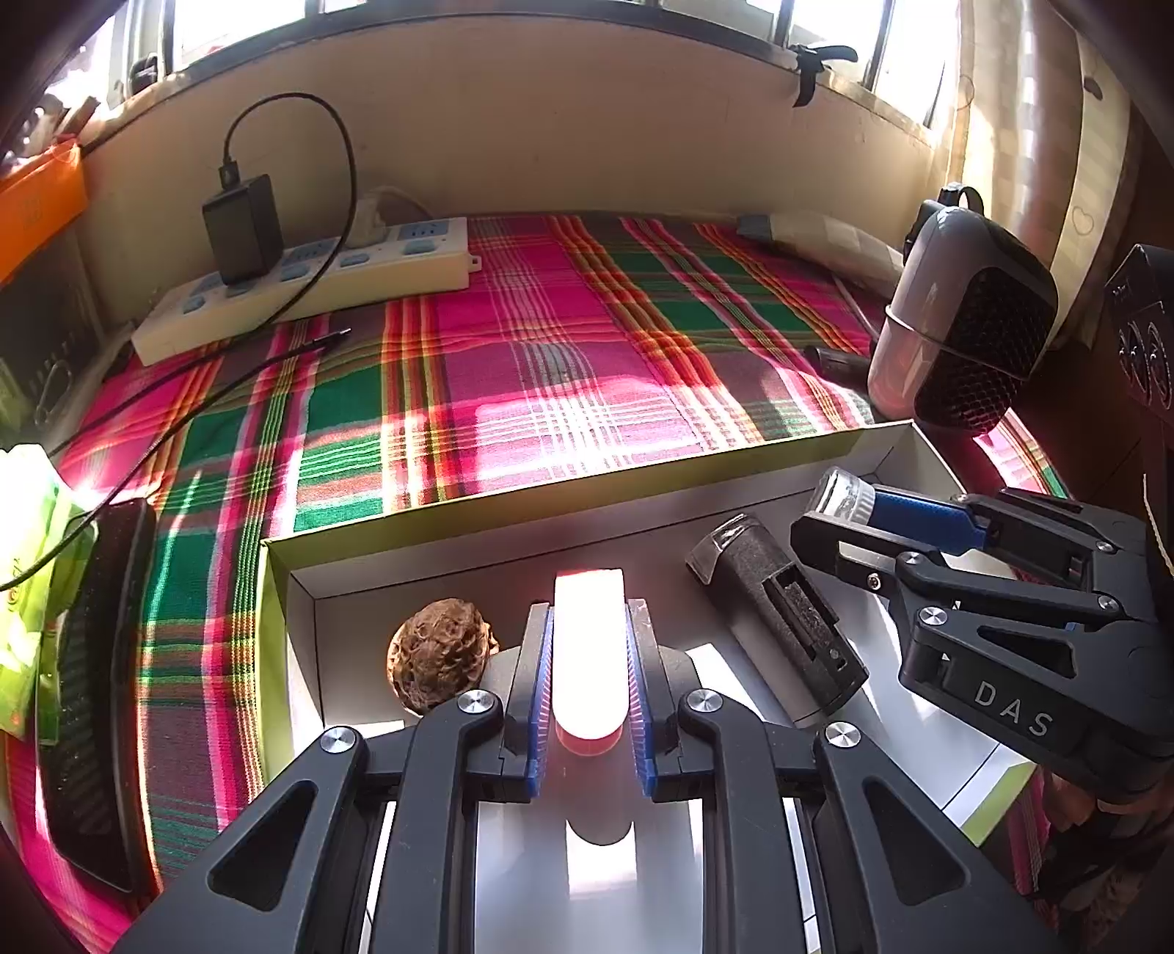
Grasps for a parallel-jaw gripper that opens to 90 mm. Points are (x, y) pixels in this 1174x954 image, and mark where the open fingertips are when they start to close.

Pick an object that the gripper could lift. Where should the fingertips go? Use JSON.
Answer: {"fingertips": [[258, 358], [274, 404]]}

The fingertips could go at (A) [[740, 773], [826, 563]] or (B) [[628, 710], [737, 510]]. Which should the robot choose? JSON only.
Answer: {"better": "A", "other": "blocked"}

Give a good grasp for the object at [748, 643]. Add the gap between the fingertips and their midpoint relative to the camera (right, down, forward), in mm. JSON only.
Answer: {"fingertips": [[697, 696], [838, 589]], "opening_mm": 67, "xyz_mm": [60, 44, 128]}

